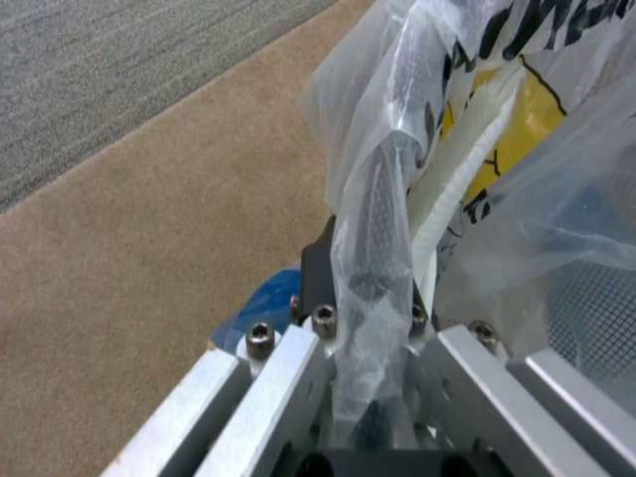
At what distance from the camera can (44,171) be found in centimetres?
48.0

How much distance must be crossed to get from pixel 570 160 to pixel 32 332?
55.6cm

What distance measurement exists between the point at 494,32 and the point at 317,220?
1.529ft

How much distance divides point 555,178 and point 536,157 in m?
0.019

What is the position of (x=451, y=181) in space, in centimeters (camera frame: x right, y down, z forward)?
(5.5, -1.8, 13.4)

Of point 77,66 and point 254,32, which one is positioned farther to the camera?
point 254,32

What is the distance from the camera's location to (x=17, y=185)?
1.516ft

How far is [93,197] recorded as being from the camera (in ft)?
1.581

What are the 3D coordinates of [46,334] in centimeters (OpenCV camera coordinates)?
(-34.2, 8.9, 40.5)

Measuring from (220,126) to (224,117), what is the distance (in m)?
0.019

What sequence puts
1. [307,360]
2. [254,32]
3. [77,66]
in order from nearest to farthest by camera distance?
1. [307,360]
2. [77,66]
3. [254,32]

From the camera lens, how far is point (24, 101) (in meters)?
0.510

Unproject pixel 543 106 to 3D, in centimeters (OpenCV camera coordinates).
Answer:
(10.9, -4.9, 15.6)

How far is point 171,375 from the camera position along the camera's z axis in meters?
0.426

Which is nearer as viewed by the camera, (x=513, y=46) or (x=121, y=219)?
(x=513, y=46)

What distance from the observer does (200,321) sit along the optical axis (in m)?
0.460

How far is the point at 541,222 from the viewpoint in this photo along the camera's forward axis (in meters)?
0.201

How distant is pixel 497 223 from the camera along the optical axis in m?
0.211

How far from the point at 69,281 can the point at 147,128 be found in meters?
0.222

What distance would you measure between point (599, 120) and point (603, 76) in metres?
0.019

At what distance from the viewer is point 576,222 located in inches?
7.49

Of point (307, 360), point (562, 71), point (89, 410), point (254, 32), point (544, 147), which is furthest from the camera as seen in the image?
point (254, 32)

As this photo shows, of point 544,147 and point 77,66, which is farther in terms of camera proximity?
point 77,66
